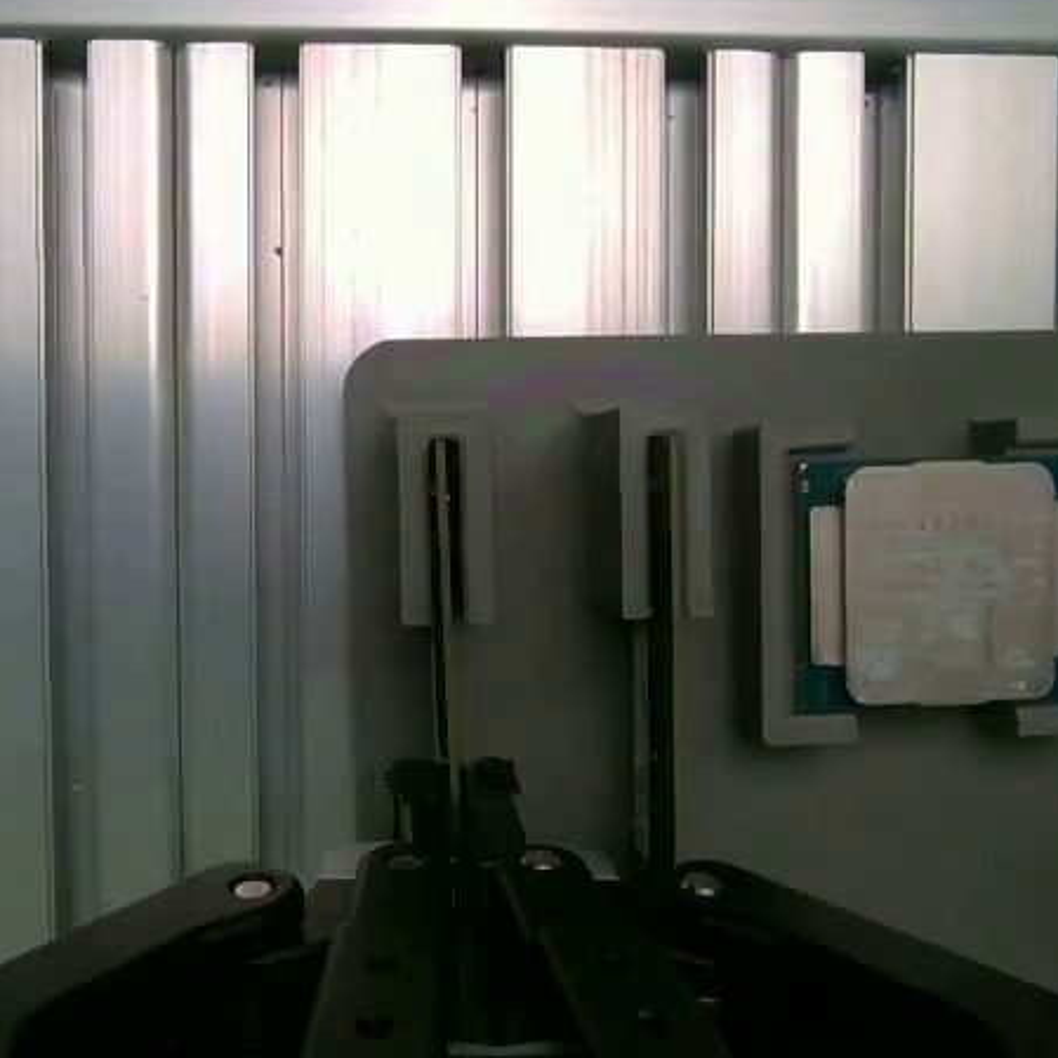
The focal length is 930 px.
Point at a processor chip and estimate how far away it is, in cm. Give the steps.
Pixel: (946, 585)
Endpoints: (954, 463), (954, 705)
Size in pixels = 705 - 463 = 242 px
Real size ≈ 4.3 cm
Distance from the camera = focal length × real size / size in pixels = 930 × 4.3 / 242 = 16.5 cm
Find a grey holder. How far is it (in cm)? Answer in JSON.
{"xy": [554, 399], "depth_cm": 17.3}
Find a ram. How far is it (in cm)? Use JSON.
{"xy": [446, 632], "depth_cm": 15.0}
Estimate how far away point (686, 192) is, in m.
0.181
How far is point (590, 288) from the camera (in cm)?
17.9
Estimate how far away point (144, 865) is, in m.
0.178
